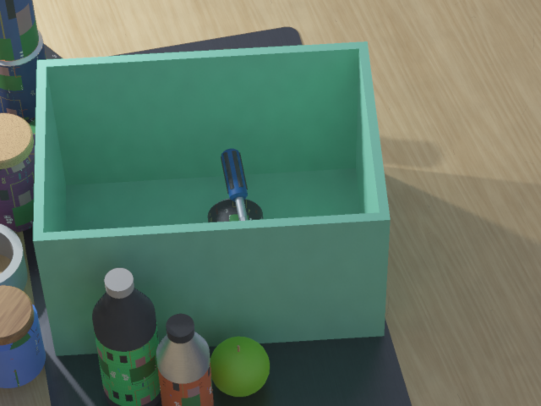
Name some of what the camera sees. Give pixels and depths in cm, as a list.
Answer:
- bottle [184, 364]: 198.0 cm

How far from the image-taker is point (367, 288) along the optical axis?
2080 mm

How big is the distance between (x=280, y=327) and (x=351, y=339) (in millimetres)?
87

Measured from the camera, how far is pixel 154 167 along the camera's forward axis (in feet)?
7.488

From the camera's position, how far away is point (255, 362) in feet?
6.786

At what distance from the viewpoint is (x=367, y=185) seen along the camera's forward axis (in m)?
2.136

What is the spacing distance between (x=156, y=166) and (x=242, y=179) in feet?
0.479

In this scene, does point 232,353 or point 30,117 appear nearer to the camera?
point 232,353

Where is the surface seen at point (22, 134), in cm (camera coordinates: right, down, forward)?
(-29.0, -8.1, 217.6)

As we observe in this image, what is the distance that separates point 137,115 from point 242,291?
0.274 m

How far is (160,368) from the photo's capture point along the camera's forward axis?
2000 mm

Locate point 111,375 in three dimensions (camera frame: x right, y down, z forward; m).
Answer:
(-0.175, 0.189, 2.043)

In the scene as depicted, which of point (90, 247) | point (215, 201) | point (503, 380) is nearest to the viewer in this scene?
point (90, 247)

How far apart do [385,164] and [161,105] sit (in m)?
0.307

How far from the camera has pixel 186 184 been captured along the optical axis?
2296 mm

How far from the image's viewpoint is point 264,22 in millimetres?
2471

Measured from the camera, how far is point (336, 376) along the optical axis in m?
2.122

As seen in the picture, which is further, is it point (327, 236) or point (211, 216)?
point (211, 216)
